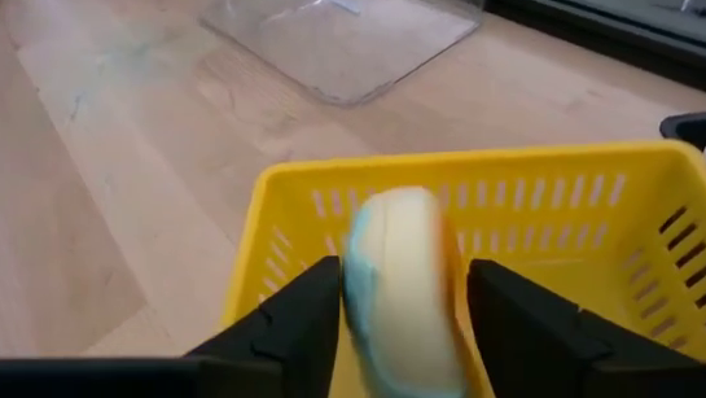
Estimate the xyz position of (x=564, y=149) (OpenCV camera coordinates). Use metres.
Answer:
(0.074, -0.017, 0.144)

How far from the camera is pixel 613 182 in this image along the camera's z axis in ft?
0.487

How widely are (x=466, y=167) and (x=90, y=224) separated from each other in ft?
0.688

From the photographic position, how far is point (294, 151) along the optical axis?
0.823 ft

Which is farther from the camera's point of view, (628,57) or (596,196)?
(628,57)

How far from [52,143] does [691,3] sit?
2351 mm

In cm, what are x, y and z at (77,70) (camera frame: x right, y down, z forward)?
(-23.1, -10.7, 35.4)

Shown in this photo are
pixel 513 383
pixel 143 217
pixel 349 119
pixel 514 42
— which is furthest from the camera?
pixel 514 42

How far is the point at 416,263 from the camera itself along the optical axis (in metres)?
0.091

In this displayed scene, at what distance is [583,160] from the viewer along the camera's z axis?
0.473 feet

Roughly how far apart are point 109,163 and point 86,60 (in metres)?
0.155

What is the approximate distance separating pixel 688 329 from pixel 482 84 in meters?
0.178

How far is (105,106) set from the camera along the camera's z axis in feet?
1.022

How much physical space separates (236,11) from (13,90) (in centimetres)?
19.5

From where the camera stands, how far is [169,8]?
16.03 inches

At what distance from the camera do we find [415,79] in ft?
0.912

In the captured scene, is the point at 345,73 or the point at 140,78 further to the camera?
the point at 140,78

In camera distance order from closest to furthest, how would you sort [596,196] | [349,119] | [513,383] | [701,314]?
[513,383], [701,314], [596,196], [349,119]

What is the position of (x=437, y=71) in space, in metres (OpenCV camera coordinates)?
(0.056, -0.085, 0.279)

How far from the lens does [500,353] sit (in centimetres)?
8.4

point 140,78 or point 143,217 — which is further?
point 140,78

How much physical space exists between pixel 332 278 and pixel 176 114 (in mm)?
246

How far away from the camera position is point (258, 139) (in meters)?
0.263
